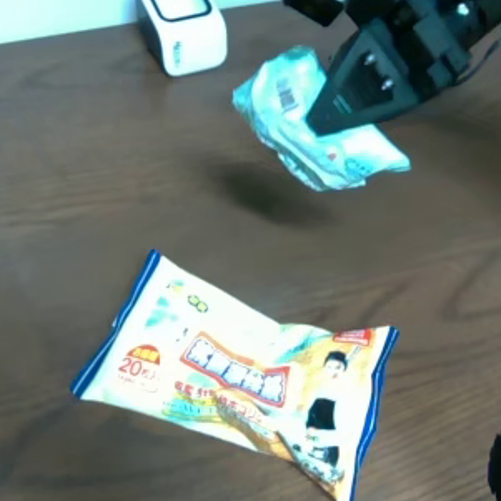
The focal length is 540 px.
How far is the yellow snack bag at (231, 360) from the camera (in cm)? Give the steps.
Real span: about 21.9 cm
Edges: (119, 314), (374, 420)
Apparent span = sqrt((374 - 119)^2 + (420 - 314)^2) = 276 px
Depth = focal length * real span / apparent span = 540 * 21.9 / 276 = 42.8 cm
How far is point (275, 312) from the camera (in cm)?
47.4
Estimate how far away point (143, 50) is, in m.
0.716
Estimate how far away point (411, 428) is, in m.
0.417
